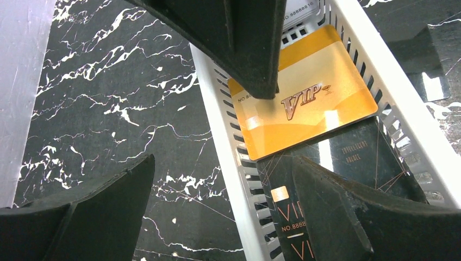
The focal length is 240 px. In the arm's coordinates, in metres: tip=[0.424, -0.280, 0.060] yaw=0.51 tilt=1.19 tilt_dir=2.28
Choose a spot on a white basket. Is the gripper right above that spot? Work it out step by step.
White basket: at (421, 144)
Where the gripper would land: (222, 160)
Error right in the image: about 0.103 m
Error up in the image: about 0.001 m
Image right, in the arm's axes = (cos(yaw), sin(yaw)) = (cos(0.51), sin(0.51)) = (0.873, 0.488)
Image up, in the arm's axes = (-sin(yaw), cos(yaw)) = (-0.488, 0.873)
Move = error right * image right + error up * image up = 0.103 * (0.873, 0.488) + 0.001 * (-0.488, 0.873) = (0.089, 0.051) m
Goal = tip + move = (0.424, -0.280) + (0.089, 0.051) = (0.513, -0.229) m
Distance to move = sqrt(0.089^2 + 0.051^2) = 0.103 m
Lined up (within 0.02 m)? 0.103 >= 0.02, so no
